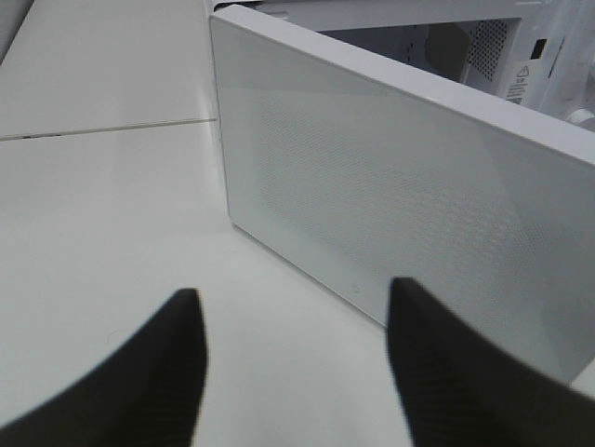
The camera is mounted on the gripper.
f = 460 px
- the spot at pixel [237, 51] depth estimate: 35.7 centimetres
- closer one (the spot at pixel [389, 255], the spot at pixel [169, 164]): The spot at pixel [389, 255]
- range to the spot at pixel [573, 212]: 25.0 centimetres
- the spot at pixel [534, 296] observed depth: 29.5 centimetres
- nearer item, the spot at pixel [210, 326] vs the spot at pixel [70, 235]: The spot at pixel [210, 326]
